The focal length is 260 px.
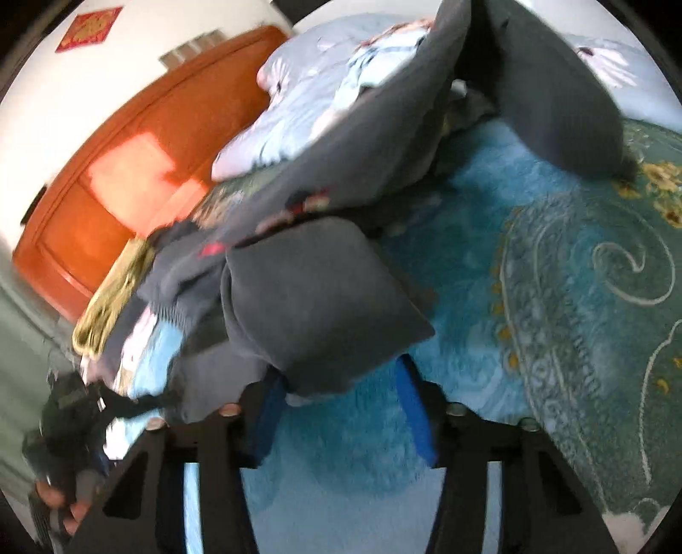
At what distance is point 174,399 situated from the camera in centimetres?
16.3

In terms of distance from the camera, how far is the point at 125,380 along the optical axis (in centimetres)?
41.1

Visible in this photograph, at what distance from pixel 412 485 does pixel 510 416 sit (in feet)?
0.199

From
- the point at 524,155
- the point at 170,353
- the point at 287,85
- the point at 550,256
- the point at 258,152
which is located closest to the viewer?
the point at 550,256

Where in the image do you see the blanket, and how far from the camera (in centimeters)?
(460, 264), 16.7 centimeters

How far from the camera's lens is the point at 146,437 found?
5.7 cm

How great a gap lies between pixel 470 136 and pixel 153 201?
100.6 centimetres

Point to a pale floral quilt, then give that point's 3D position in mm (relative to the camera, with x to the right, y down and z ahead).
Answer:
(307, 102), at (-81, -478, 526)

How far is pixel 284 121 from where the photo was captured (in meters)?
0.533

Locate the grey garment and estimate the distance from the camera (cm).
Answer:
(316, 303), 11.1 cm

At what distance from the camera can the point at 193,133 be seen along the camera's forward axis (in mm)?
792

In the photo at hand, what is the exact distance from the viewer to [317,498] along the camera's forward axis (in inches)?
4.84

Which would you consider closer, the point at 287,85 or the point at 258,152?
the point at 258,152

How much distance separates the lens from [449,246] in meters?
0.181

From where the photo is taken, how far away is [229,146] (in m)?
0.735

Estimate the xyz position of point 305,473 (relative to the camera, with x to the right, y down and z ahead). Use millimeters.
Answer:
(-22, 115, 138)

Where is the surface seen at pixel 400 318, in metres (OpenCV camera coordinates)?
(0.026, 0.011, 0.111)

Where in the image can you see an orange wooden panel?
[128,171]

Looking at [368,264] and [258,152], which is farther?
[258,152]

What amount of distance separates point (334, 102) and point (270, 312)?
1.412 ft
